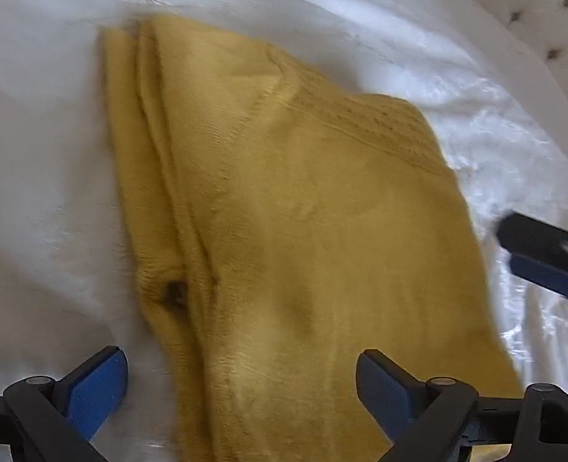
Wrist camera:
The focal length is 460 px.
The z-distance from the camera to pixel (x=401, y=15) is 52 cm.
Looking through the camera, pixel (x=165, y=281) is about 15 cm away.
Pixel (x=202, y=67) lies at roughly 21 cm from the camera.
